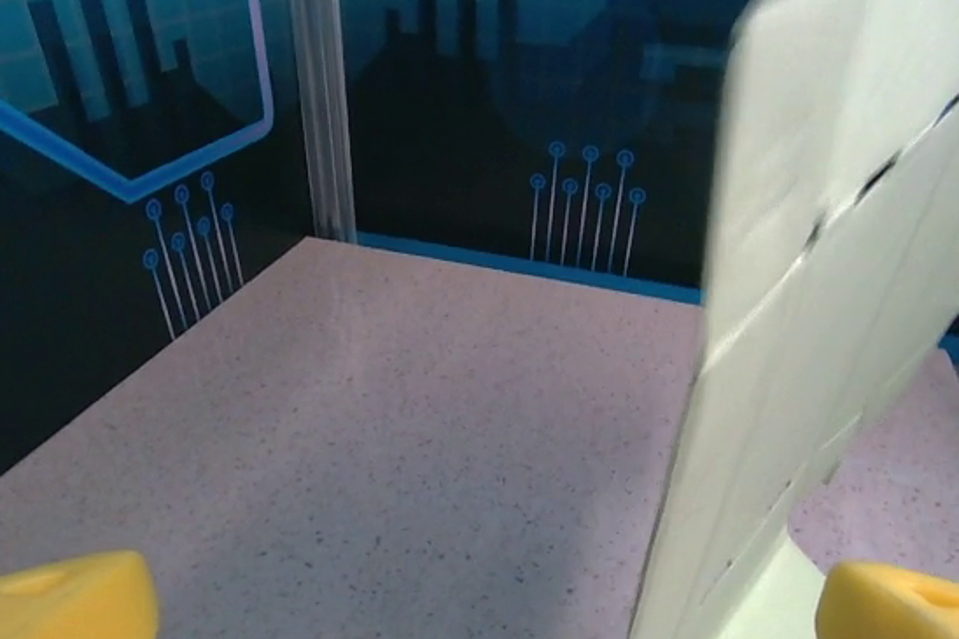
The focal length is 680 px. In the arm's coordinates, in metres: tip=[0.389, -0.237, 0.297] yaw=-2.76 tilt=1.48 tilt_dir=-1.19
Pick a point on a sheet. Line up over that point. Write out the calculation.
Sheet: at (826, 310)
Where the gripper would land: below the picture
Offset right in the picture ≈ 0.071 m
Offset up in the picture ≈ 0.065 m
Picture right, in the arm's axes = (cos(yaw), sin(yaw)) = (cos(-2.76), sin(-2.76)) = (-0.928, -0.372)
Picture up, in the arm's axes = (-sin(yaw), cos(yaw)) = (0.372, -0.928)
Move = offset right × picture right + offset up × picture up = 0.071 × (-0.928, -0.372) + 0.065 × (0.372, -0.928) = (-0.042, -0.087) m
Target = tip + move = (0.389, -0.237) + (-0.042, -0.087) = (0.347, -0.324) m
Distance to move = √((-0.042)² + (-0.087)²) = 0.097 m
Lined up before moving (within 0.02 m)? 0.097 ≥ 0.02, so no
